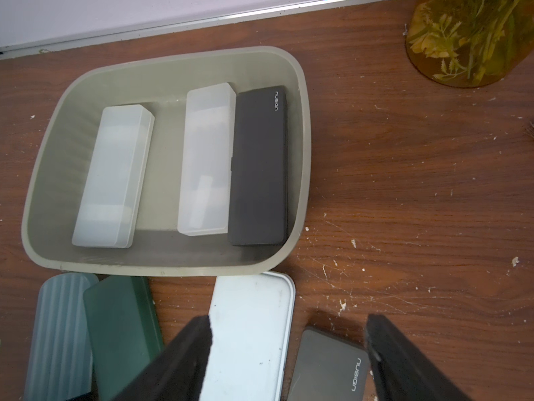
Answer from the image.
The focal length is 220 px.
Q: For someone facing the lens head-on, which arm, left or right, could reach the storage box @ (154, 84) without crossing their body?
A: Right.
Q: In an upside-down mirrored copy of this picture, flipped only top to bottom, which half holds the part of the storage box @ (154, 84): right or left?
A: Left.
